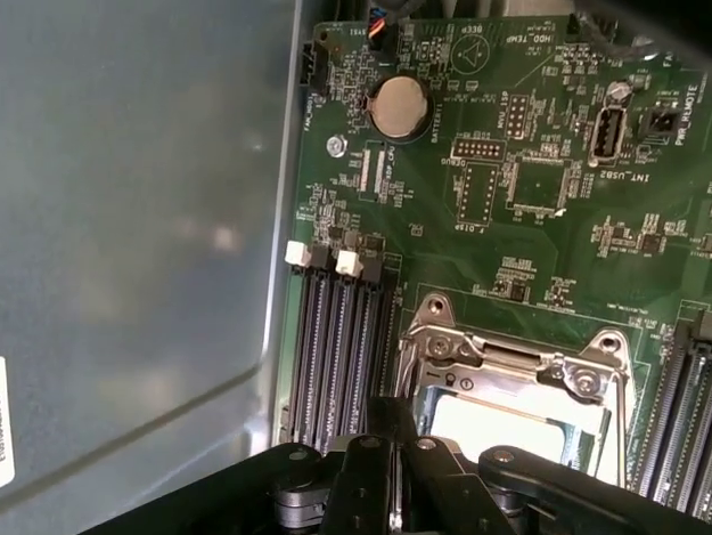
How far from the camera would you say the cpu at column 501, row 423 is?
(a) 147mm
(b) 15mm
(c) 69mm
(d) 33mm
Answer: (a)
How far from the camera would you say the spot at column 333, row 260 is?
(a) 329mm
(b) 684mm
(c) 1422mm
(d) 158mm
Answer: (d)
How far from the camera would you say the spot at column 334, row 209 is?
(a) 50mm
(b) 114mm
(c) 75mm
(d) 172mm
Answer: (d)
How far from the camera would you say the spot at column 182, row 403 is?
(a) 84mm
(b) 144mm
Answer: (b)
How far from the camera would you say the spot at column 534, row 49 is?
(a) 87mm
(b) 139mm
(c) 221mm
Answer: (b)
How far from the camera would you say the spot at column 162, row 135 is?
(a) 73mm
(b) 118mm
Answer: (b)
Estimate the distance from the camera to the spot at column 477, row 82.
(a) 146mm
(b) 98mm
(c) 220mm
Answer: (a)
